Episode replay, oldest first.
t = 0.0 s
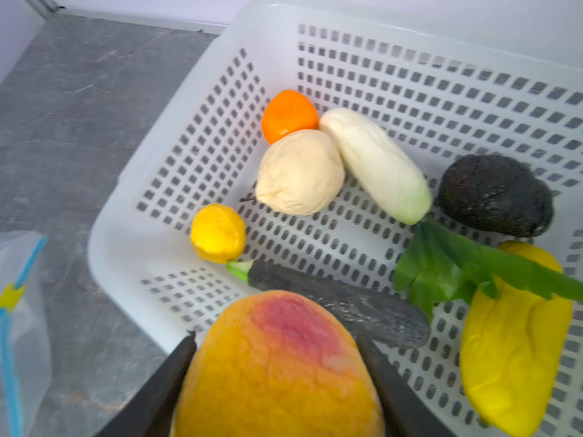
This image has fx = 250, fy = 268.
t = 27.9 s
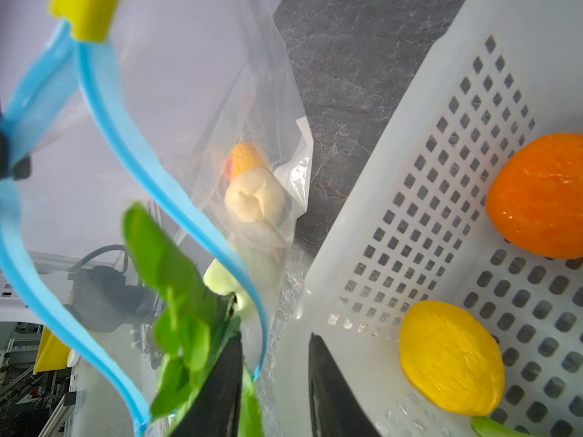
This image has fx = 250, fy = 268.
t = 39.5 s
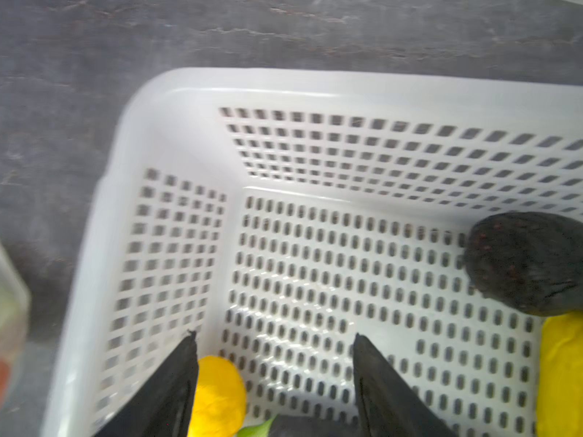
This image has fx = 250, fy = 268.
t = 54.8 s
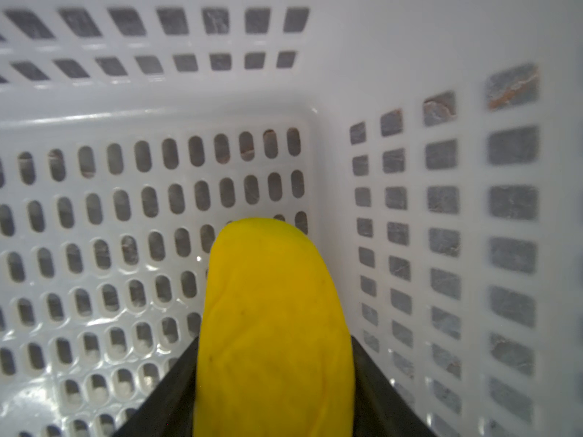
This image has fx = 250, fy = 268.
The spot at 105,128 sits 0.081 m from the camera.
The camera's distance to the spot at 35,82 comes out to 0.066 m.
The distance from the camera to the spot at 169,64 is 0.069 m.
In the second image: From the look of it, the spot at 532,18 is 0.131 m from the camera.
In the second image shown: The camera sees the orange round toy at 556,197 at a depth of 0.130 m.
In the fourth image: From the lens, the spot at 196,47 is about 0.064 m away.
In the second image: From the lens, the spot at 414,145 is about 0.129 m away.
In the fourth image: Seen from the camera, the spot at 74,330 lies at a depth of 0.091 m.
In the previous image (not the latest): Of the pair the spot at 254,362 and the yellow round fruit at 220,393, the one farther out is the spot at 254,362.
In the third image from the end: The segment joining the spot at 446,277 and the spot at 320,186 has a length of 0.150 m.
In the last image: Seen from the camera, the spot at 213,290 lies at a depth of 0.076 m.
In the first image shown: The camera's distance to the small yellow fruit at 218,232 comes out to 0.211 m.
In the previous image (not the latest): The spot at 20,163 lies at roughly 0.263 m from the camera.
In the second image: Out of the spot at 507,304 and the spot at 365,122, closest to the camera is the spot at 507,304.
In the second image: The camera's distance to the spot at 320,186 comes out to 0.291 m.
